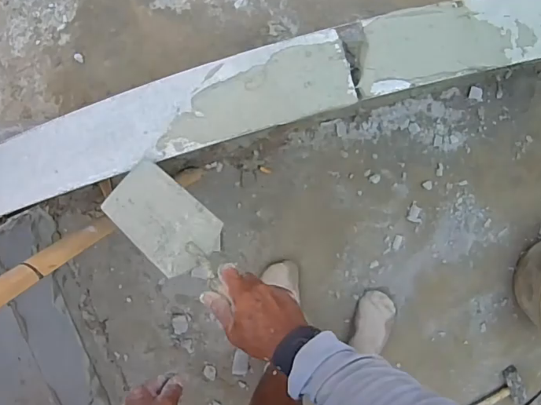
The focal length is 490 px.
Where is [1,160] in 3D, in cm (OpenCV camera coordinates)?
(-37.0, -6.2, 59.7)

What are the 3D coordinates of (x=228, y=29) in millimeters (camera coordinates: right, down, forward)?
(-80, -352, 937)

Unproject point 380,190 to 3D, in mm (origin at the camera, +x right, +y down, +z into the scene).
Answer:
(233, -27, 1011)

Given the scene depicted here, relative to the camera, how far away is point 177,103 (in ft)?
1.937

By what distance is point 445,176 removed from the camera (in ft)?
3.297

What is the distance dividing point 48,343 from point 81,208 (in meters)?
0.299

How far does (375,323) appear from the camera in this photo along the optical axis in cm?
103.2

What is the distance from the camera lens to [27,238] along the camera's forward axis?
946mm

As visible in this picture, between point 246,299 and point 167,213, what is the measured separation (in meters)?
0.154

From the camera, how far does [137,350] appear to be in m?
1.054

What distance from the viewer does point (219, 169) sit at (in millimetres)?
995

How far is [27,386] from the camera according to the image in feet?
2.587

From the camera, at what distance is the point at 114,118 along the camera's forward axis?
590mm

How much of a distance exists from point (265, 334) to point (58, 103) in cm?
74.8

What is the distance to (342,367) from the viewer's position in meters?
0.430
